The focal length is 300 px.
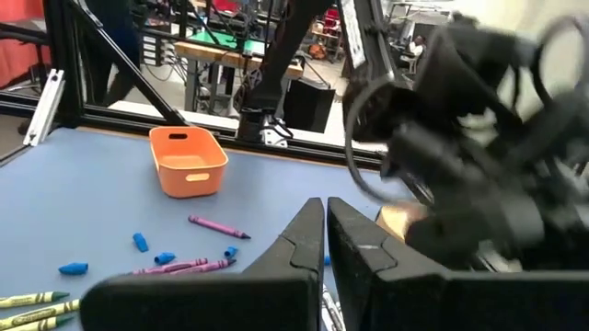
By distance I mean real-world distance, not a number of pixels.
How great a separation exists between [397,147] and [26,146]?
0.595m

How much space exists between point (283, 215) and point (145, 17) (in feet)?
6.953

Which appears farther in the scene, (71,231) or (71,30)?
(71,30)

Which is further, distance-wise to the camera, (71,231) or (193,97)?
(193,97)

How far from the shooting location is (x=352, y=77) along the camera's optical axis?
0.317 meters

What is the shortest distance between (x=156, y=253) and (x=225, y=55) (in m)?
1.686

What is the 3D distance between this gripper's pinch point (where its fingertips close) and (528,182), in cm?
15.6

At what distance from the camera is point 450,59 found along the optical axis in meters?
0.211

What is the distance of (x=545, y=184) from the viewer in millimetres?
184

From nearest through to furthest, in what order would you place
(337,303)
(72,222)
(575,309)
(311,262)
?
(575,309) → (311,262) → (337,303) → (72,222)

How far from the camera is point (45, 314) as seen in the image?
0.865 feet

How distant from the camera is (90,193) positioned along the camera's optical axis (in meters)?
0.428

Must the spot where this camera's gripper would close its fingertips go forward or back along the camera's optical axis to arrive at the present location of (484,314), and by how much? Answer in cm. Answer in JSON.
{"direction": "back", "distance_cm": 7.4}

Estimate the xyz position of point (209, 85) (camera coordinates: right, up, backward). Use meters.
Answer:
(-0.789, 0.719, -2.727)

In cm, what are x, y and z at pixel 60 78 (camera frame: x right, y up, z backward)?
(-44.1, 16.1, -55.4)

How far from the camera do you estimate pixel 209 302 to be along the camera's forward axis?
0.113 feet

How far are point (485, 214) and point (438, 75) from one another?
116 millimetres

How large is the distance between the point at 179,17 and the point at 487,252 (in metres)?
2.452

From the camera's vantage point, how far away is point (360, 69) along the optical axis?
308 millimetres

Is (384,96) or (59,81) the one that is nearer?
(384,96)

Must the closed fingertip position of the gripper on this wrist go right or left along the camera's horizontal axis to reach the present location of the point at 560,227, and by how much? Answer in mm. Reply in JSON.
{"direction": "right", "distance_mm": 132}

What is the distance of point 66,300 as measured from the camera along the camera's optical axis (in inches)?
11.13

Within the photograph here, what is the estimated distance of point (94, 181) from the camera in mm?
454

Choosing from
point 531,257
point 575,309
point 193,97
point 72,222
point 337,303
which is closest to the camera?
point 575,309

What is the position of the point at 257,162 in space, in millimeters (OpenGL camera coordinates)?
(-81, 5, -629)

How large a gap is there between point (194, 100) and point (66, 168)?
189.3 centimetres

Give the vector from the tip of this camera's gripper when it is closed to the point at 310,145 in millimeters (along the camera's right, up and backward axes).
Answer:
(26, 65, -623)
